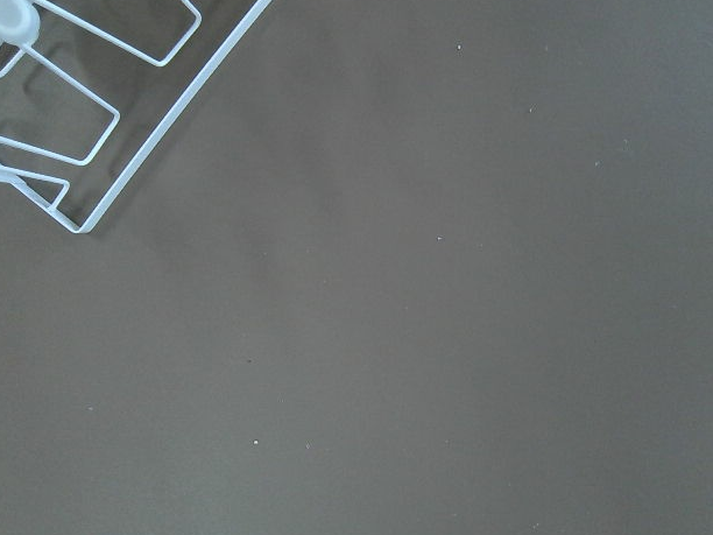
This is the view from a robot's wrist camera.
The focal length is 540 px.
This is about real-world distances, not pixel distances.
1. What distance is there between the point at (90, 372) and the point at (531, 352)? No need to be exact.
about 0.33 m
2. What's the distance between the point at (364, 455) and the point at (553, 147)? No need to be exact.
about 0.26 m
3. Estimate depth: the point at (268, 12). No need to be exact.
about 0.38 m
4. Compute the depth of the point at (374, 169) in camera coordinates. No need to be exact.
about 0.39 m
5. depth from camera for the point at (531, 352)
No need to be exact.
about 0.40 m
